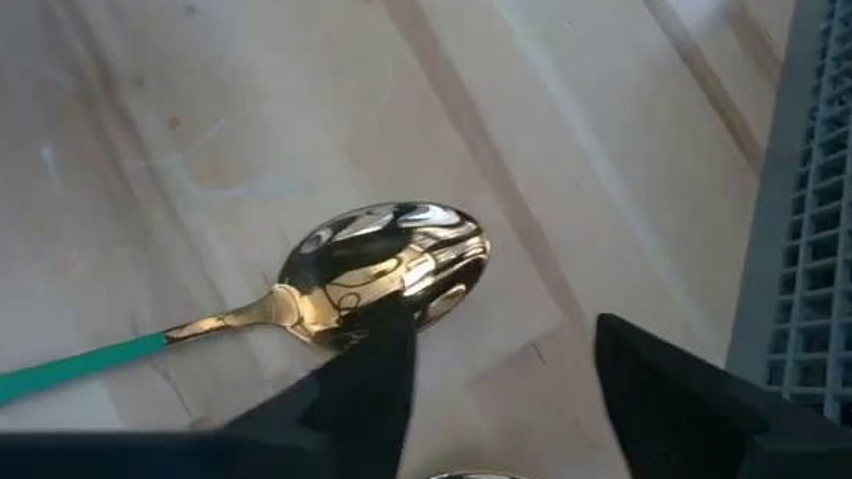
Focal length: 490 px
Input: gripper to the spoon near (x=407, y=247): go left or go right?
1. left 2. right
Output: 1.
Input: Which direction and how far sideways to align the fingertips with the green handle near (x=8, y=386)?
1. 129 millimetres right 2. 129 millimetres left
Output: 2.
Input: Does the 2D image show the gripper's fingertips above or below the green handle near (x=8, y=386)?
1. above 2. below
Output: 1.
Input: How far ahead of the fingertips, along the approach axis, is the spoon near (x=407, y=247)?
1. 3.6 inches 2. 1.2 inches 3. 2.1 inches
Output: 2.
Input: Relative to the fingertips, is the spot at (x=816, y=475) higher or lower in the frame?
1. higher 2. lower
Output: 2.
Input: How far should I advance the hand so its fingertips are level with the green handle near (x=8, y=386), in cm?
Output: 1.0 centimetres.
